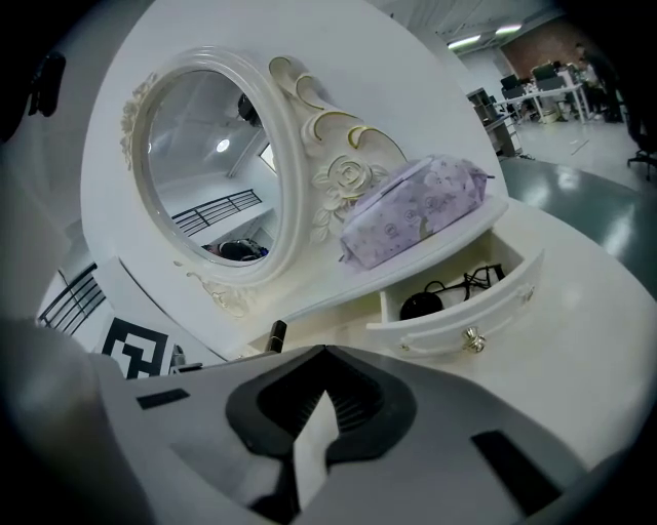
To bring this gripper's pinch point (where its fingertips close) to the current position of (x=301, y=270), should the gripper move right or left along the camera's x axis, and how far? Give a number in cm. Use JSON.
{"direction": "left", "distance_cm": 5.3}

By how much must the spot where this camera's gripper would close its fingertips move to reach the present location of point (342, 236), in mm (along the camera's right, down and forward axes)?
(22, -89, 60)

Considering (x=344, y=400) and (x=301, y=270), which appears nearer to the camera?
(x=344, y=400)

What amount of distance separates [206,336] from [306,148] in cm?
108.3

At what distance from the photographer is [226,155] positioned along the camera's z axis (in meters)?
3.875

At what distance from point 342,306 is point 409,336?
0.692 ft

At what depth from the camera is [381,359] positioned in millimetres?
85

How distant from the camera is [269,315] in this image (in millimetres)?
345

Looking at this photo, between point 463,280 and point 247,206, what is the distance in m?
6.234

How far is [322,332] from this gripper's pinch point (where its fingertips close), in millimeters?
216

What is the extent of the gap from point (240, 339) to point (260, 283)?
17.3 centimetres

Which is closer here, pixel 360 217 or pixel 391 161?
pixel 360 217

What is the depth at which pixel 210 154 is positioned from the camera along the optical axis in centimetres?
353.9

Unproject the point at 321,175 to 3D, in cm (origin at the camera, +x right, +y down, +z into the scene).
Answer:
(-1.1, -14.5, 21.8)

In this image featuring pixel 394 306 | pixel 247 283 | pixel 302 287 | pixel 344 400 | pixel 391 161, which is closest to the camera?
pixel 344 400

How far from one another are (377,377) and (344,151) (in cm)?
26.0

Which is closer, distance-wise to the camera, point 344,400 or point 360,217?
point 344,400

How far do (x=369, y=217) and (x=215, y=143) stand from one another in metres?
6.240

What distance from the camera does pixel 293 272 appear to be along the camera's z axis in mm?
339

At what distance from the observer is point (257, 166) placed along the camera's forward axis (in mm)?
4416

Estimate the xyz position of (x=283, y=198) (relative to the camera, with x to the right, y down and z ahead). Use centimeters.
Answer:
(-7.4, -11.7, 23.7)

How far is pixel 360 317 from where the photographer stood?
0.265 metres

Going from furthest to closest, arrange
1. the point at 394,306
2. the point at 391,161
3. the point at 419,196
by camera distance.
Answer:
the point at 391,161 > the point at 394,306 > the point at 419,196

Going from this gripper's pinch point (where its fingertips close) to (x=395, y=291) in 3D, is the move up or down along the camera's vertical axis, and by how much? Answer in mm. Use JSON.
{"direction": "up", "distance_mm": 25}

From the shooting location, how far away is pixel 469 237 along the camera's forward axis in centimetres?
11.1

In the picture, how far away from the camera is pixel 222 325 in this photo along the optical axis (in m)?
0.574

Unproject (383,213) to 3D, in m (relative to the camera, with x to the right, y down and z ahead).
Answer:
(0.053, -0.054, 0.140)
